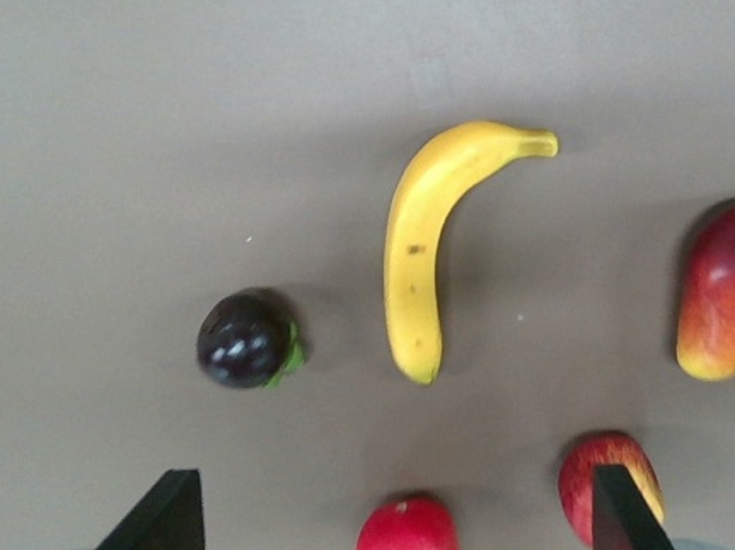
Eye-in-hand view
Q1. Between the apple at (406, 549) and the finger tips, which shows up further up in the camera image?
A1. the finger tips

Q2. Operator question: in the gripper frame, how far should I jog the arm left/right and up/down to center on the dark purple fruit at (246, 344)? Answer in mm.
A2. left: 114 millimeters, down: 31 millimeters

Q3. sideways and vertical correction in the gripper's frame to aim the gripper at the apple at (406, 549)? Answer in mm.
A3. left: 16 millimeters, down: 180 millimeters

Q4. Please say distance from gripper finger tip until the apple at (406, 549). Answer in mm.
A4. 328 millimeters

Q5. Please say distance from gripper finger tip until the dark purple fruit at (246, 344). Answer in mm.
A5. 275 millimeters

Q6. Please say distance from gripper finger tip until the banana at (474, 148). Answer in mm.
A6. 260 millimeters

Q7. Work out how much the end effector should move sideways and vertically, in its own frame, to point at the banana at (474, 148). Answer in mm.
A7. right: 29 millimeters, up: 91 millimeters

